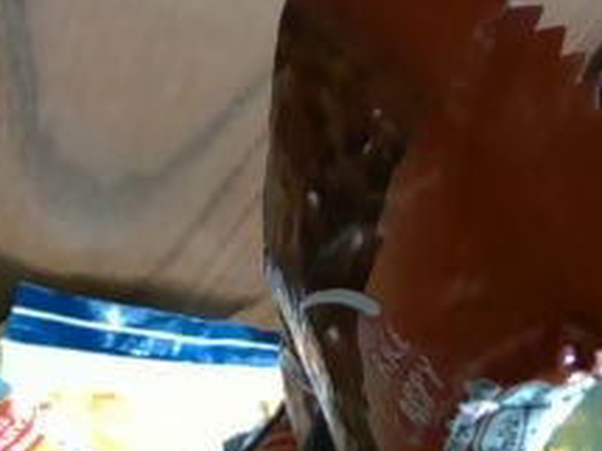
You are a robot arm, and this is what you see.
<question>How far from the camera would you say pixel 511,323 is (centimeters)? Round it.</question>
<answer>7cm</answer>
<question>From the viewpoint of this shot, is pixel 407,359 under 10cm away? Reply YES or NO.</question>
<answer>YES</answer>
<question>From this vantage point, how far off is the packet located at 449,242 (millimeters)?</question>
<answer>71mm</answer>
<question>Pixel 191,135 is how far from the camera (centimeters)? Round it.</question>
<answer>22cm</answer>
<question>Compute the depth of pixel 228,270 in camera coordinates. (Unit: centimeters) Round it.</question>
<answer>30cm</answer>
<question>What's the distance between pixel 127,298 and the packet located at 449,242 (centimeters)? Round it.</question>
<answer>22cm</answer>
